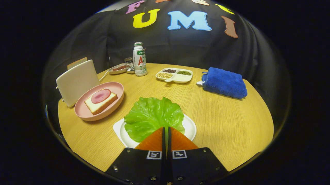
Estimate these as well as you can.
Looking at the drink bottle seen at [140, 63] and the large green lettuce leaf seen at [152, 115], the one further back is the drink bottle.
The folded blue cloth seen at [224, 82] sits 27.3cm from the camera.
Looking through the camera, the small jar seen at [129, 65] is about 43.8cm away.
